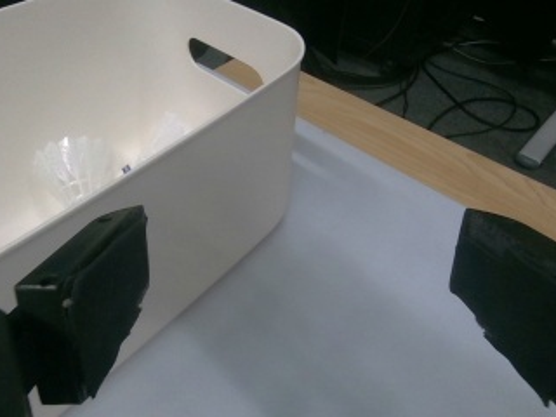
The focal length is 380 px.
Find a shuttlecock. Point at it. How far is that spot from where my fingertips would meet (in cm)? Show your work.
Where the fingertips would meet: pixel (291, 230), depth ≈ 11.2 cm
Shuttlecock: pixel (73, 162), depth ≈ 28.6 cm
Ahead = object depth - fingertip depth = 28.6 - 11.2 = 17.4 cm
Right of the fingertips ≈ -15.1 cm
Down from the fingertips ≈ -4.1 cm
Straight-line distance = sqrt(ahead^2 + right^2 + down^2) = sqrt(17.4^2 + (-15.1)^2 + (-4.1)^2) = 23.4 cm
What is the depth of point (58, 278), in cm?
6.0
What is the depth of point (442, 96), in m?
1.49
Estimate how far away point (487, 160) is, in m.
0.38
